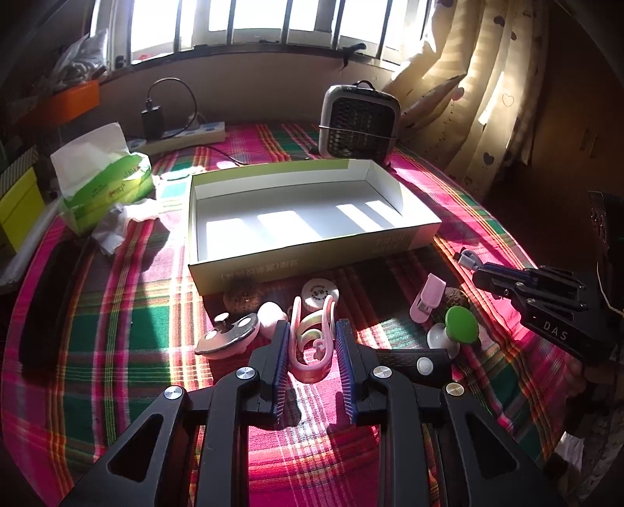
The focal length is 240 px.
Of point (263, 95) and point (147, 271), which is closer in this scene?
point (147, 271)

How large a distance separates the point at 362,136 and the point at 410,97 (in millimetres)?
395

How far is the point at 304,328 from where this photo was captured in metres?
0.119

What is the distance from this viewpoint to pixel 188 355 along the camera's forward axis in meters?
0.143

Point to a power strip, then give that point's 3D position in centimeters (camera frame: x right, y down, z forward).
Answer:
[195, 133], at (-22.4, -25.6, 37.5)

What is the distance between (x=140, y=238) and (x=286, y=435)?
0.233 meters

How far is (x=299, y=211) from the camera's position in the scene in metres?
0.262

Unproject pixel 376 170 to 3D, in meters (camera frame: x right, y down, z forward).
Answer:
(0.090, -0.132, 0.308)

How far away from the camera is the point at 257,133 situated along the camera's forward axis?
0.456 m

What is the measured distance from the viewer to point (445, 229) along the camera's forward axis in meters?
0.283

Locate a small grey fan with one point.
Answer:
[359, 125]

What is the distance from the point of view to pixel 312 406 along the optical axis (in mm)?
133

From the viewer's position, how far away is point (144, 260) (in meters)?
0.191

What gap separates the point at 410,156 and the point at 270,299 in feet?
1.559

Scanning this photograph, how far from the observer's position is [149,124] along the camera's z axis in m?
0.334

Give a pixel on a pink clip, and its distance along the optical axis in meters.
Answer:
(427,298), 0.171 meters

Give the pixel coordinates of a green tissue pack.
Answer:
[105,179]

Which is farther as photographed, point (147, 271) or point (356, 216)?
point (356, 216)

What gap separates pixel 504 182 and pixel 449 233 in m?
0.814

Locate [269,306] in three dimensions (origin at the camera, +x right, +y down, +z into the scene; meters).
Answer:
(-0.027, 0.027, 0.155)

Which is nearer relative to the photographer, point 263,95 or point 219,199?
point 219,199
